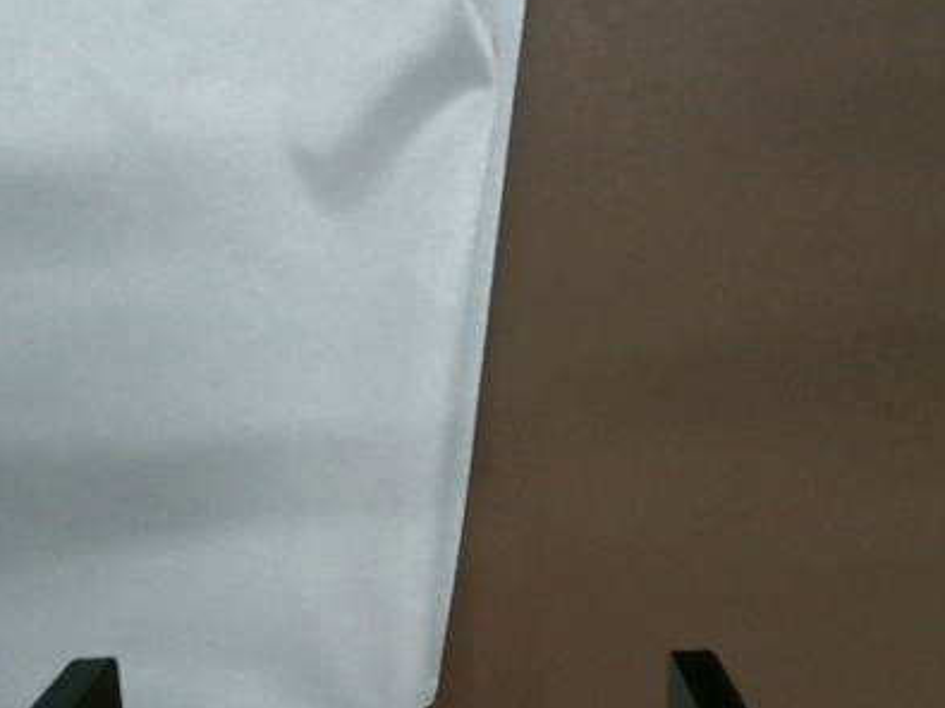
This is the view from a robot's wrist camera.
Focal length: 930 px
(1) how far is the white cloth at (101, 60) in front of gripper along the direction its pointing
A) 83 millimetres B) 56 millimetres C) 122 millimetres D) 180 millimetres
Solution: C) 122 millimetres
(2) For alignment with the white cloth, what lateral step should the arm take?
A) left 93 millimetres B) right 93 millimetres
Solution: A) left 93 millimetres
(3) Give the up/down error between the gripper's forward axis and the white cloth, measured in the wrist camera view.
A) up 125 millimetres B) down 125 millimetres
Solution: A) up 125 millimetres
